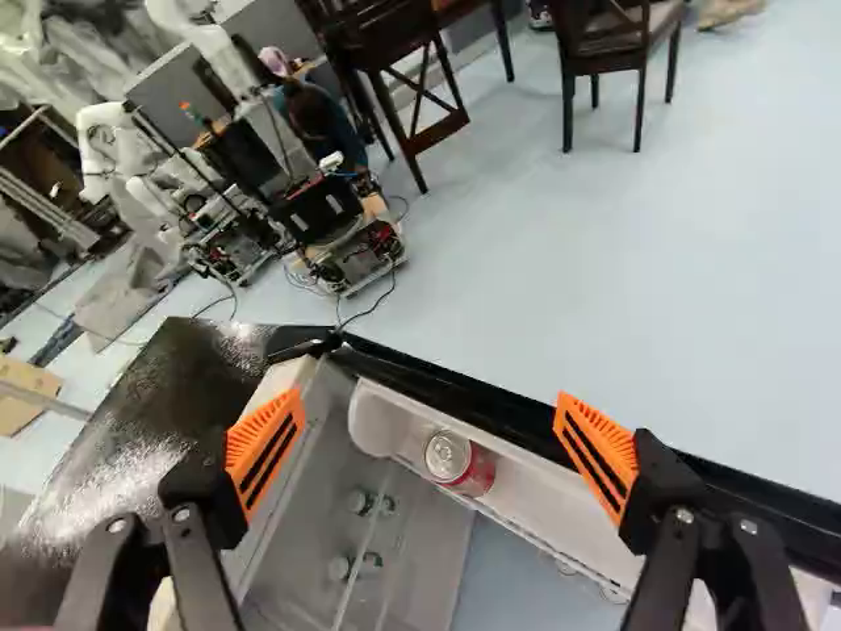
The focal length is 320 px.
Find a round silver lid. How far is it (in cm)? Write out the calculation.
Pixel: (448, 450)
Edges: (425, 456), (469, 456)
Span in pixels = 469 - 425 = 44 px
True span: about 4.5 cm
Distance from the camera = focal length * true span / span in pixels = 320 * 4.5 / 44 = 32.7 cm
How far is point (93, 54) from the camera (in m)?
2.358
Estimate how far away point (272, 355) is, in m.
0.365
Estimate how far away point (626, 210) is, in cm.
133.7
